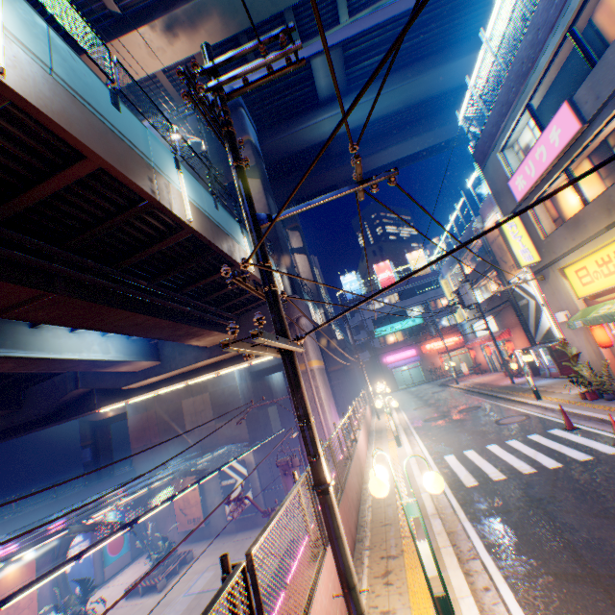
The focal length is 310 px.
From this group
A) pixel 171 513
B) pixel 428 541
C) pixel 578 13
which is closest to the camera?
pixel 428 541

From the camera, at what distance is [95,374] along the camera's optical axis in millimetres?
20766

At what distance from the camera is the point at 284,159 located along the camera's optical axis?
28.8 metres

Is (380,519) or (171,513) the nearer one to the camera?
(380,519)

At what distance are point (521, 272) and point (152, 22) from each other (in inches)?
1015

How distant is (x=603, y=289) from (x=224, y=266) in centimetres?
1367

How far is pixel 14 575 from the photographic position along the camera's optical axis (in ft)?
61.6

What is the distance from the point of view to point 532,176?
12.2m

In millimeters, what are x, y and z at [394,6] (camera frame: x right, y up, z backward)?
(6027, 20880, -21312)

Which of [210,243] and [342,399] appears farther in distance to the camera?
[342,399]

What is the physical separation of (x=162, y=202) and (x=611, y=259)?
14310 mm

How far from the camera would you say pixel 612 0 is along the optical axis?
8203 mm

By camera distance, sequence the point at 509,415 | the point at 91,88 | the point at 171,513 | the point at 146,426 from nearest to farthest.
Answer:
1. the point at 91,88
2. the point at 509,415
3. the point at 171,513
4. the point at 146,426

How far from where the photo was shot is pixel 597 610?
405cm

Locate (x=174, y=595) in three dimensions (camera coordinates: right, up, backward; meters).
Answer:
(-8.26, -17.87, -19.09)

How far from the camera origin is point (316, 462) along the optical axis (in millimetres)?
3857

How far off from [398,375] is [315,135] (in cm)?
3797

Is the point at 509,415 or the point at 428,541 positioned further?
the point at 509,415

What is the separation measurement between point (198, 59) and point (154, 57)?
2.99m

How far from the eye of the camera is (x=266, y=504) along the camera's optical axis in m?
27.0

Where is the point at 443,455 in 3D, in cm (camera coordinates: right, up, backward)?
(523, -567, -1182)

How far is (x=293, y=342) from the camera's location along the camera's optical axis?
4004mm

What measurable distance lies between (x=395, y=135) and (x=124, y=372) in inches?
1272
